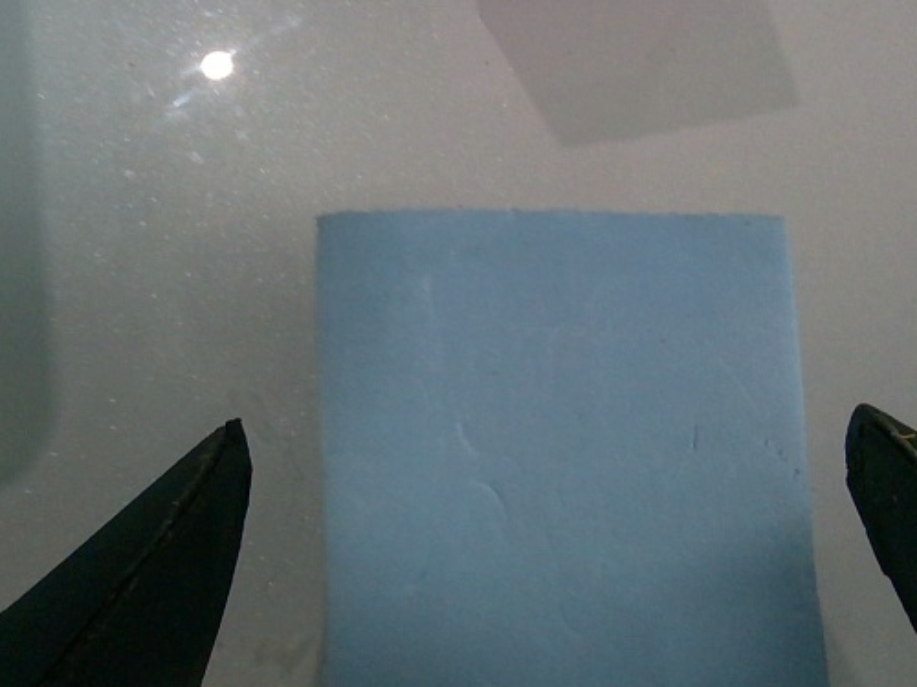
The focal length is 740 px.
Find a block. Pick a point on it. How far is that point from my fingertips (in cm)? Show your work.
Where the fingertips would meet: at (525, 414), depth ≈ 10.2 cm
Block: at (565, 495), depth ≈ 8.1 cm
Ahead = object depth - fingertip depth = 8.1 - 10.2 = -2.1 cm
Right of the fingertips ≈ 0.3 cm
Down from the fingertips ≈ 0.5 cm
Straight-line distance = √(ahead² + right² + down²) = √((-2.1)² + 0.3² + 0.5²) = 2.2 cm
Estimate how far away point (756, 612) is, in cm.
8.0
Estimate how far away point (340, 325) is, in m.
0.083
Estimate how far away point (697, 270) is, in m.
0.088
